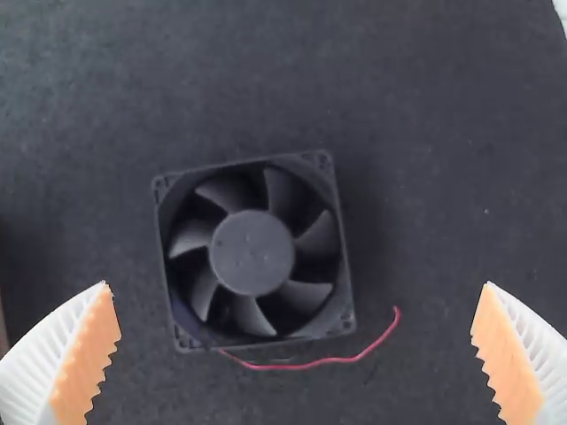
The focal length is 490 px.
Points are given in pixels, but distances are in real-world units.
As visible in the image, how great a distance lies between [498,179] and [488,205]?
17 mm

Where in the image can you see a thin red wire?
(326,360)

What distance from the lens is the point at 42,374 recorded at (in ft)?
0.296

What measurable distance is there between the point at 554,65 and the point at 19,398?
1.089ft

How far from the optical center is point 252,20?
0.902 ft

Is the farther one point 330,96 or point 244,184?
point 330,96

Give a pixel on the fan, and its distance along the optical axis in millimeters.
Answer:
(252, 252), 239 millimeters

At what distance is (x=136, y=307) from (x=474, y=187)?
0.686 ft

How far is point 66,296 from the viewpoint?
0.898ft

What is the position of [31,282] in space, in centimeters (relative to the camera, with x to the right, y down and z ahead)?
(-16.9, 3.9, 27.5)

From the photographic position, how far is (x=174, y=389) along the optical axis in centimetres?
27.0

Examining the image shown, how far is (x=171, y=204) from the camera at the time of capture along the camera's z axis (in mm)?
243

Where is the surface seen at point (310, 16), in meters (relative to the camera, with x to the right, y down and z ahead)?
(0.012, -0.126, 0.274)

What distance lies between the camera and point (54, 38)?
0.281m

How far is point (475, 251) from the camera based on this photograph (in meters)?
0.264

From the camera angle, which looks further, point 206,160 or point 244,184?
point 206,160

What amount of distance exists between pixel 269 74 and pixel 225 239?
10.2 cm

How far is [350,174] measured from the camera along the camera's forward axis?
26.9 centimetres
